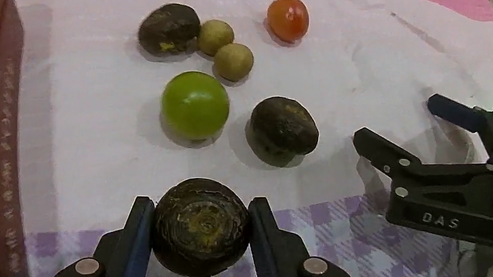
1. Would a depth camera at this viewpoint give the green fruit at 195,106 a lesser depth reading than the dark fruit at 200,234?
No
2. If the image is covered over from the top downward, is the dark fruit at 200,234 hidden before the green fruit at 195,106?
No
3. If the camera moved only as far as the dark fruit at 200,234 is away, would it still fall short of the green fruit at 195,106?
Yes
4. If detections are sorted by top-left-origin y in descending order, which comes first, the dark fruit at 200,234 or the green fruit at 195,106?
The dark fruit
